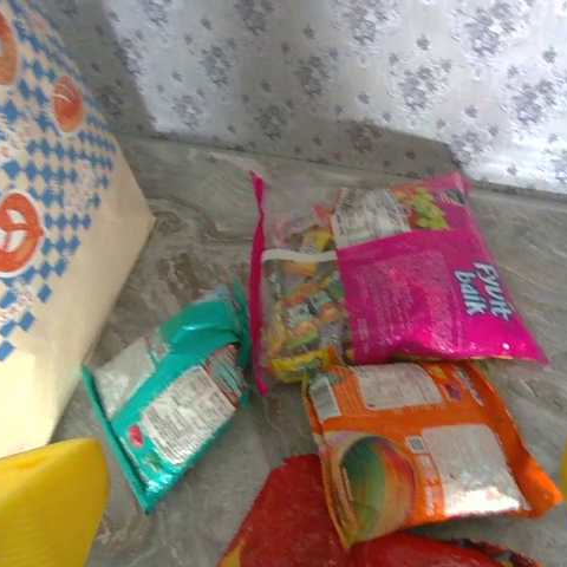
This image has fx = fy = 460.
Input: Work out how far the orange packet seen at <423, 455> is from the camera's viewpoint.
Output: 0.29 m
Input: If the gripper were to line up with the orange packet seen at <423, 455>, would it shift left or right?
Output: right
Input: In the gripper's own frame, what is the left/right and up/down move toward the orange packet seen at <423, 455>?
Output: right: 0.06 m and down: 0.15 m
